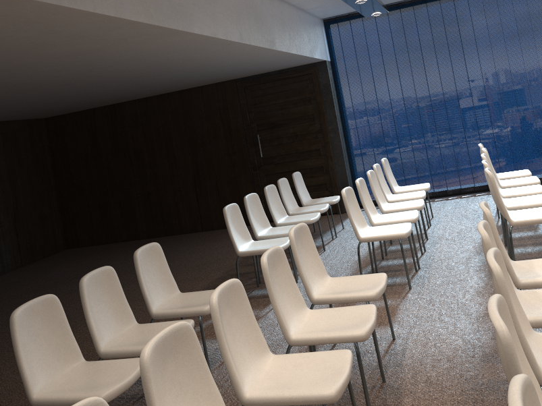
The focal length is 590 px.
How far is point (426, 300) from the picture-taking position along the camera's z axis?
489 centimetres

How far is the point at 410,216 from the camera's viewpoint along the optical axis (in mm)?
5980

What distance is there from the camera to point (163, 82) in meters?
8.32

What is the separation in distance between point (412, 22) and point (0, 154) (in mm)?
7066

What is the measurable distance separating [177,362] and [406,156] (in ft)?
24.3

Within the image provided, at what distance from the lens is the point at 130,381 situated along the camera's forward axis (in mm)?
3234

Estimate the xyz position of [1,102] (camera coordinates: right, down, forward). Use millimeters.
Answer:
(-3360, -1248, 7378)

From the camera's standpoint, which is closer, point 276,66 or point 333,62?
point 276,66

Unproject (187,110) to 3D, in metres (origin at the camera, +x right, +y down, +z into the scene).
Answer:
(-1.43, -1.57, 10.09)

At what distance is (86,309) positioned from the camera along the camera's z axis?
3694 mm

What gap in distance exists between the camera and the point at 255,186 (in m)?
9.95

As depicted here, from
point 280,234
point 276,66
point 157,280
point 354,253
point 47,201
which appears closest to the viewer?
point 157,280

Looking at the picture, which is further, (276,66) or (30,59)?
(276,66)

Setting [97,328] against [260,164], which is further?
[260,164]

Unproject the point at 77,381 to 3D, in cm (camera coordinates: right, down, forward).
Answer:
(-101, 92, 336)

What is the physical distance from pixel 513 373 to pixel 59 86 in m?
6.14

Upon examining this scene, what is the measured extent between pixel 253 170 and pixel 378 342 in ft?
19.5

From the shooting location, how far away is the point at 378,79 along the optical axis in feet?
30.2

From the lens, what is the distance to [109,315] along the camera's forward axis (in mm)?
3931

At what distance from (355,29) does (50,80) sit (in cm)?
498

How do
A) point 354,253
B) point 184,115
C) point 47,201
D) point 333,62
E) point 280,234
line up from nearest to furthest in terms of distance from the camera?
point 280,234, point 354,253, point 333,62, point 184,115, point 47,201

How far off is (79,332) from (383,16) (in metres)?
6.27

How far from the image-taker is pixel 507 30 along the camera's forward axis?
8.46m
